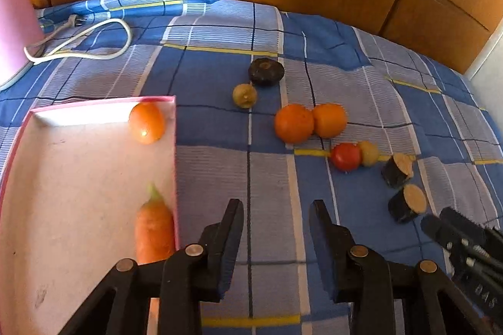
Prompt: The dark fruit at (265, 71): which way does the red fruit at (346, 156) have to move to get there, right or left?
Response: left

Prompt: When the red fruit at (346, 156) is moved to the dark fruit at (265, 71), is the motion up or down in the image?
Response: up

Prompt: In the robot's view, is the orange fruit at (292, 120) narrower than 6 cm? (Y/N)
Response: Y

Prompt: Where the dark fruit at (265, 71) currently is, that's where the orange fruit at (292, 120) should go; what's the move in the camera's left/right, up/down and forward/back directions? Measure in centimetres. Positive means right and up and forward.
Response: [-2.8, 6.3, 4.7]

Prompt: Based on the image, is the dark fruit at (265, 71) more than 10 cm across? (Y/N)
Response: N

